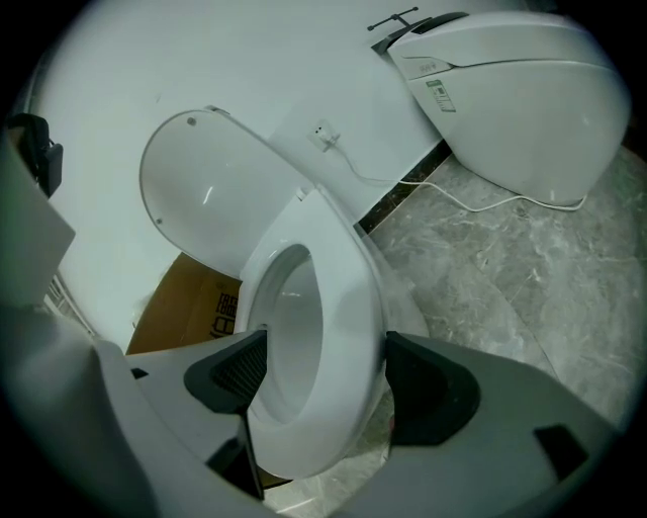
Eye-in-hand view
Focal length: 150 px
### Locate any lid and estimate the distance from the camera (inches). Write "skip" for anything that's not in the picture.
[201, 192], 11 inches

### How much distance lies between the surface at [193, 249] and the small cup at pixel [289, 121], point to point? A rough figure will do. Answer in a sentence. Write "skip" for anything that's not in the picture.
skip

